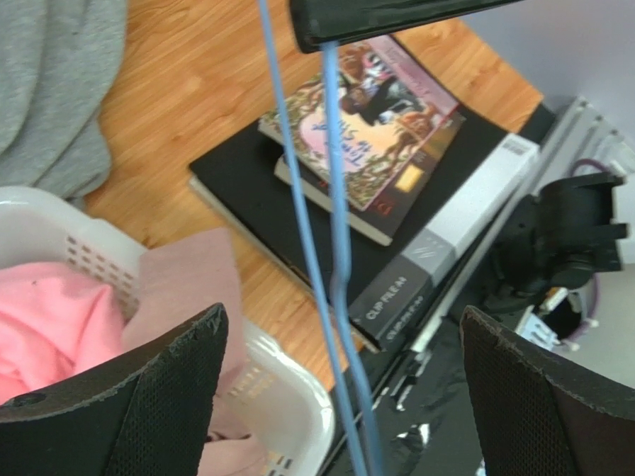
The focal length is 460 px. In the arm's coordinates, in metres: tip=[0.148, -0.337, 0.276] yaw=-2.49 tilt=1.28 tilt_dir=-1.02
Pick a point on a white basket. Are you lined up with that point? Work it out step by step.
White basket: at (13, 225)
Where the gripper would land if lowered vertically: (261, 381)
Error right in the picture ≈ -0.160 m
Error up in the picture ≈ 0.083 m
Picture right, in the arm's axes = (cos(yaw), sin(yaw)) = (cos(-2.49), sin(-2.49)) = (-0.795, -0.606)
Picture up, in the arm's axes = (-sin(yaw), cos(yaw)) = (0.606, -0.795)
Move = error right * picture right + error up * picture up = -0.160 * (-0.795, -0.606) + 0.083 * (0.606, -0.795) = (0.177, 0.031) m
Target = tip + move = (0.148, -0.337) + (0.177, 0.031) = (0.325, -0.306) m
Length of the move = sqrt(0.177^2 + 0.031^2) = 0.180 m
Lined up (within 0.02 m)? 0.180 >= 0.02, so no
